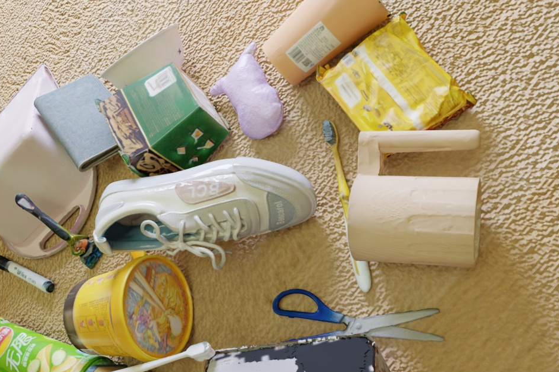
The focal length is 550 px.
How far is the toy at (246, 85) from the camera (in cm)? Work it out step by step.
Opposite edges: (231, 67), (280, 125)
True size parallel to the image plane ≈ 9.0 cm
Size in the image = √((280 - 231)² + (125 - 67)²) = 76 px
Distance = focal length · true size / size in the image = 550 · 9.0 / 76 = 65.1 cm
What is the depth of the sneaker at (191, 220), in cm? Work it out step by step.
Opposite edges: (94, 241), (316, 196)
True size parallel to the image plane ≈ 23.9 cm
Size in the image = √((316 - 94)² + (241 - 196)²) = 227 px
Distance = focal length · true size / size in the image = 550 · 23.9 / 227 = 57.9 cm
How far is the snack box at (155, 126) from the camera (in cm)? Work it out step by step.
Opposite edges: (120, 154), (213, 106)
True size parallel to the image plane ≈ 12.5 cm
Size in the image = √((213 - 120)² + (154 - 106)²) = 105 px
Distance = focal length · true size / size in the image = 550 · 12.5 / 105 = 65.5 cm
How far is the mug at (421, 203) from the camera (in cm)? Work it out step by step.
Opposite edges: (416, 131), (416, 264)
True size parallel to the image plane ≈ 12.2 cm
Size in the image = 264 - 131 = 133 px
Distance = focal length · true size / size in the image = 550 · 12.2 / 133 = 50.5 cm
